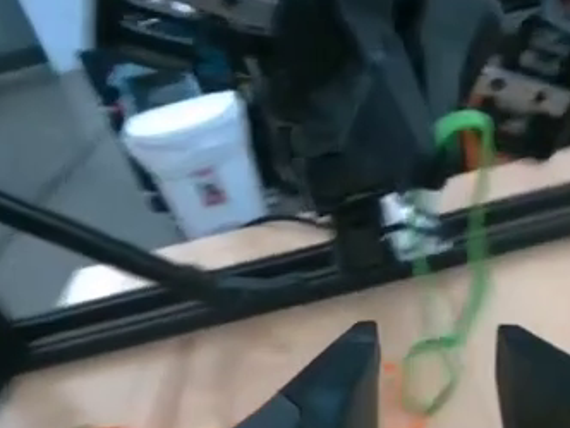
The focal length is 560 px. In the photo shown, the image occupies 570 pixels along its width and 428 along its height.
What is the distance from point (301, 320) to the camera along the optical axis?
0.52 metres

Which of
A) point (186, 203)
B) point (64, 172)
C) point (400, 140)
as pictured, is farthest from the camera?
point (64, 172)

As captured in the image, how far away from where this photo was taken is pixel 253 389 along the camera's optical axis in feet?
1.52

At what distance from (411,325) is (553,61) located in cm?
30.5

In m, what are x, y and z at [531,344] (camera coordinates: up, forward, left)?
(-0.022, 0.087, -0.041)

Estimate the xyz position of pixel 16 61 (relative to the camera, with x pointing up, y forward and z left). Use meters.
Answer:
(1.289, 5.290, 2.242)

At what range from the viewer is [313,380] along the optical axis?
0.08m

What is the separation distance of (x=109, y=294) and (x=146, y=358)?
111 mm

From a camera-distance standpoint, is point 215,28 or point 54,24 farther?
point 54,24

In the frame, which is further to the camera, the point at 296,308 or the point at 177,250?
the point at 177,250

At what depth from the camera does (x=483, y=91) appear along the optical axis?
21.7cm

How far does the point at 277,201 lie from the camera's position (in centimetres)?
284.3

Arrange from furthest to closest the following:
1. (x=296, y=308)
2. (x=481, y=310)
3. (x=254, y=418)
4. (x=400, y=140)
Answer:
(x=296, y=308)
(x=481, y=310)
(x=400, y=140)
(x=254, y=418)

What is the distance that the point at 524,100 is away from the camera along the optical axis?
21.6cm

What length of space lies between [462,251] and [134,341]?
0.33 metres

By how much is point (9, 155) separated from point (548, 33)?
455.9 cm

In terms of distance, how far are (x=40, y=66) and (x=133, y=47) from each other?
5.70 m

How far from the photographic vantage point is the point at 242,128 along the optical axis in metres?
2.48

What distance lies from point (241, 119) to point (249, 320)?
6.550ft

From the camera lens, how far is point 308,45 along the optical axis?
7.17 inches

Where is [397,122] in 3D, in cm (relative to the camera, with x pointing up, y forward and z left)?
(2.4, 14.8, -3.0)

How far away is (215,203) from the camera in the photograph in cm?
252.3

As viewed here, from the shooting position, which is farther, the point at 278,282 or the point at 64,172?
the point at 64,172
